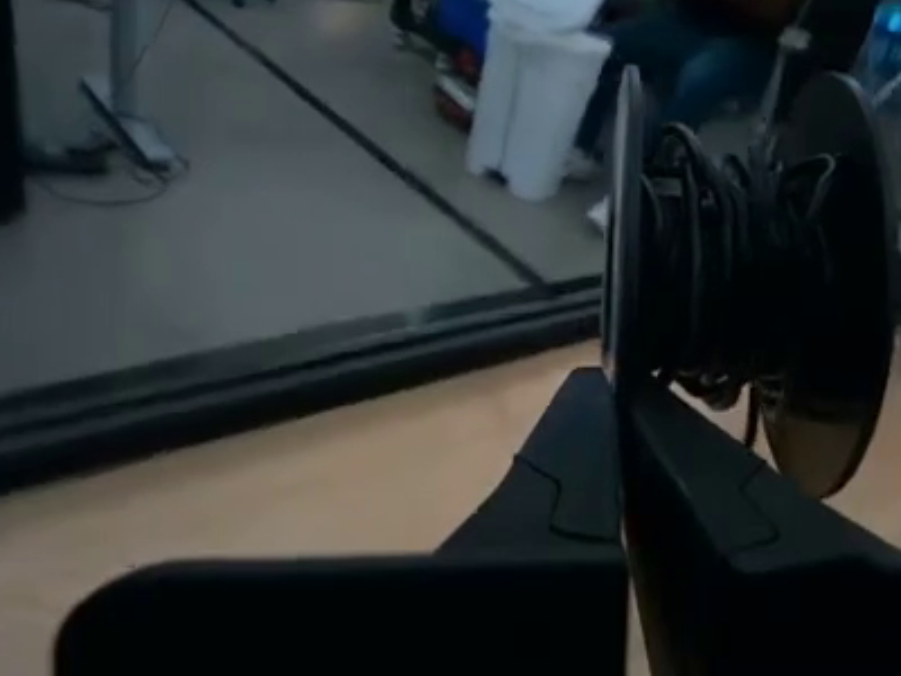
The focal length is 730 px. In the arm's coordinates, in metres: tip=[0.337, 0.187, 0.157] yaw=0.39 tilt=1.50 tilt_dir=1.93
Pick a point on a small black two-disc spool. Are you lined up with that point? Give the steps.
Small black two-disc spool: at (737, 267)
Spot straight below the gripper: (621, 403)
Gap right in the picture ≈ 0.012 m
Gap up in the picture ≈ 0.011 m
Picture right, in the arm's axes = (cos(yaw), sin(yaw)) = (cos(0.39), sin(0.39)) = (0.925, 0.380)
Picture up, in the arm's axes = (-sin(yaw), cos(yaw)) = (-0.380, 0.925)
Move = gap right * picture right + gap up * picture up = 0.012 * (0.925, 0.380) + 0.011 * (-0.380, 0.925) = (0.007, 0.015) m
Target = tip + move = (0.337, 0.187) + (0.007, 0.015) = (0.344, 0.202) m
Distance to move = sqrt(0.007^2 + 0.015^2) = 0.017 m
Lined up (within 0.02 m)? 0.017 < 0.02, so yes
